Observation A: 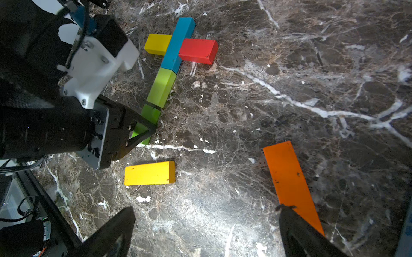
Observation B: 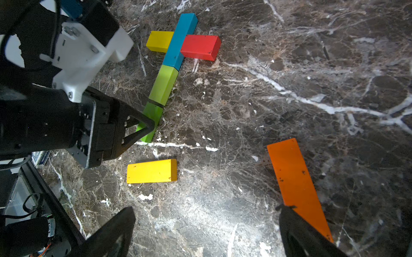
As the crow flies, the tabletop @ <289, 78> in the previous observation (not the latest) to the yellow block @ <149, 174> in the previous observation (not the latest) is 22.8 cm.
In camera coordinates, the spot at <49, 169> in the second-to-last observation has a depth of 37.7 cm.
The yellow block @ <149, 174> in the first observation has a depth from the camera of 22.0 cm.
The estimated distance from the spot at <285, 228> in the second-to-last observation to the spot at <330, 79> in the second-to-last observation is 16.0 cm.
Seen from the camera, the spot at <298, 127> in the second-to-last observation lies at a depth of 16.4 cm.
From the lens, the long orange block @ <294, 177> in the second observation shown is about 14.2 cm away.
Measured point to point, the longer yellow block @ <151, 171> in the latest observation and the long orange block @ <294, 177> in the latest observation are 18.6 cm apart.
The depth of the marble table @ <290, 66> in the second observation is 17.5 cm.
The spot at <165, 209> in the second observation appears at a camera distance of 21.4 cm.
